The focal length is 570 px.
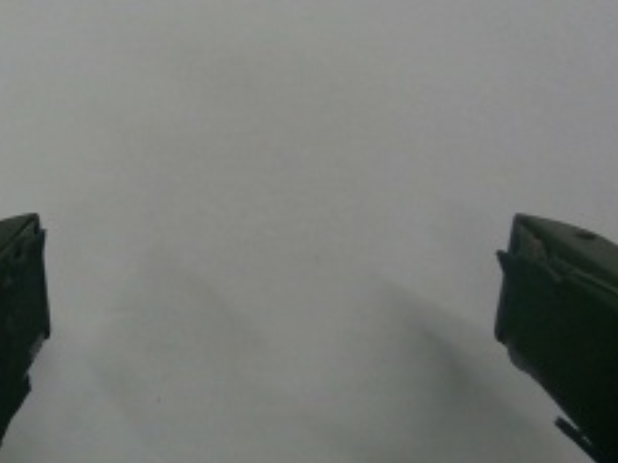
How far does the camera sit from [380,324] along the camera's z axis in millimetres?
123

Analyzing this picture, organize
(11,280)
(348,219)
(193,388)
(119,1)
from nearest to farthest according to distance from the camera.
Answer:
(11,280) < (193,388) < (348,219) < (119,1)

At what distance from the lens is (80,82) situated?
0.141 metres

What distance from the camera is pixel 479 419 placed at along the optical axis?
117 millimetres

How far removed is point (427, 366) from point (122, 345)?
6.2 centimetres

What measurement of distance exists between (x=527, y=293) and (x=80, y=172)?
9.7 centimetres

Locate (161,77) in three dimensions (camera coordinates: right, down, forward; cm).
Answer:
(-3.8, -4.0, 14.4)

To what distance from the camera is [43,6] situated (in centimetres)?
15.1

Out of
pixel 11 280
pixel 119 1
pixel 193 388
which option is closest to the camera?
pixel 11 280

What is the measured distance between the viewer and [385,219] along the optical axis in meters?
0.134

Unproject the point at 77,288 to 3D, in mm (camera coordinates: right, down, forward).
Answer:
(-49, 12, 117)

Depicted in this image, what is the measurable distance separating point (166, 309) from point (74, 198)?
0.115 feet

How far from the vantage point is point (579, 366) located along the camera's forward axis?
0.081 m

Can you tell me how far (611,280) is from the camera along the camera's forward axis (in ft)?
0.250

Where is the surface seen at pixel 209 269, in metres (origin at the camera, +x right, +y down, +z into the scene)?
(-0.022, 0.008, 0.123)

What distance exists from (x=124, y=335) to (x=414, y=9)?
11.9cm

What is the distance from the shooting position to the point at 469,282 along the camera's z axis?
5.09 inches

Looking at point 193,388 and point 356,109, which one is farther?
point 356,109

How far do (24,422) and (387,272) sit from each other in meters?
0.080

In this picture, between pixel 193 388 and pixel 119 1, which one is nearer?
pixel 193 388

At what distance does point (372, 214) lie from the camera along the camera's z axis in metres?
0.134

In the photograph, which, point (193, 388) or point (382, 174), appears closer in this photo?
point (193, 388)

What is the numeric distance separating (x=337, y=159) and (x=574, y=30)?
82 mm
